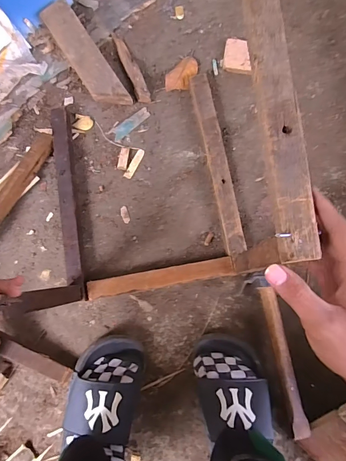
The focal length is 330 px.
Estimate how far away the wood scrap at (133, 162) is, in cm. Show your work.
Edges: (142, 149), (126, 178)
Actual span ≈ 6.1 cm
Span in pixels = sqrt((142 - 126)^2 + (178 - 149)^2) = 33 px
Depth = focal length * actual span / span in pixels = 330 * 6.1 / 33 = 61.0 cm
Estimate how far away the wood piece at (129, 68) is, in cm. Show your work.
Edges: (115, 34), (146, 103)
Actual span ≈ 14.2 cm
Span in pixels = sqrt((146 - 115)^2 + (103 - 34)^2) = 76 px
Depth = focal length * actual span / span in pixels = 330 * 14.2 / 76 = 61.7 cm
